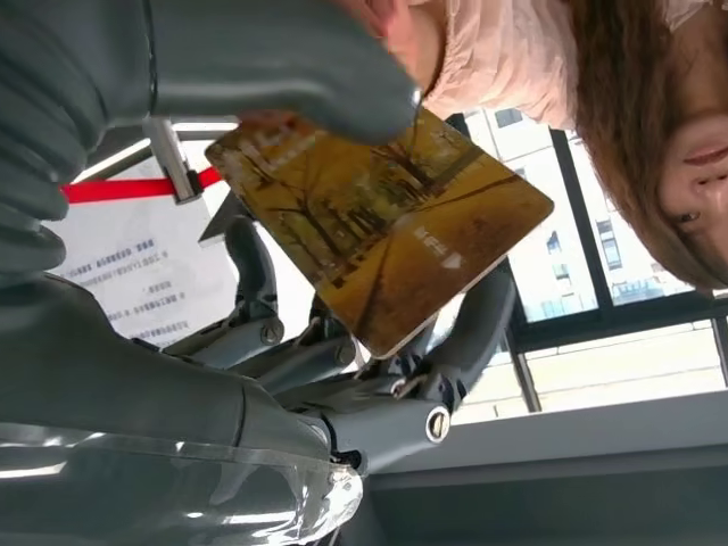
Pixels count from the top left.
**Question:** Depth reading at the spot at pixel x=638, y=485? Roughly is fine.
**Answer:** 293 centimetres

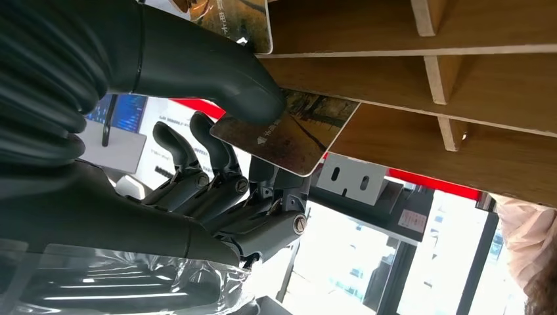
**Question:** Depth reading at the spot at pixel x=289, y=254? Roughly is fine.
**Answer:** 409 centimetres

